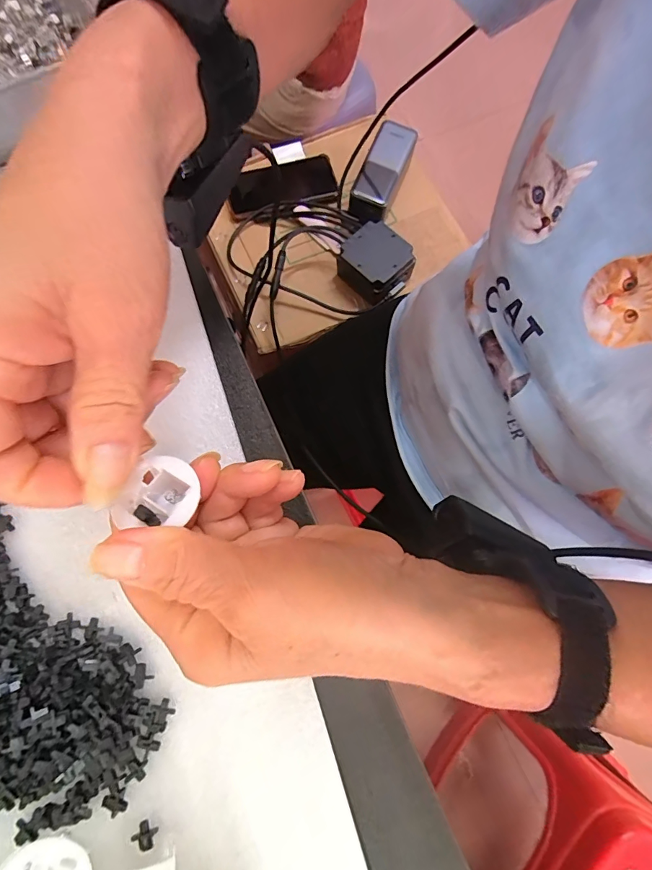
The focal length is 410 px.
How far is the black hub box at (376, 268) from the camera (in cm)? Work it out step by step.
Opposite edges: (347, 238), (404, 286)
True span ≈ 9.7 cm
Span in pixels = √((404 − 347)² + (286 − 238)²) = 75 px
Depth = focal length × true span ÷ span in pixels = 410 × 9.7 ÷ 75 = 53.0 cm
